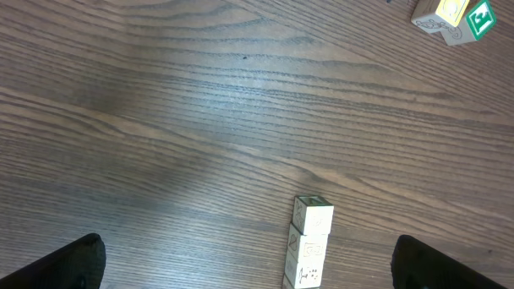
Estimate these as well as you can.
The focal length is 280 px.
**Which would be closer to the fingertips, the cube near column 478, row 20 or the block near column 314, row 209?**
Nearer: the block

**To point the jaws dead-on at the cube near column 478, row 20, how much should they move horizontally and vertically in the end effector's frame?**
0.230 m right / 0.071 m up

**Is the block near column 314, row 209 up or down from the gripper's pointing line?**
Down

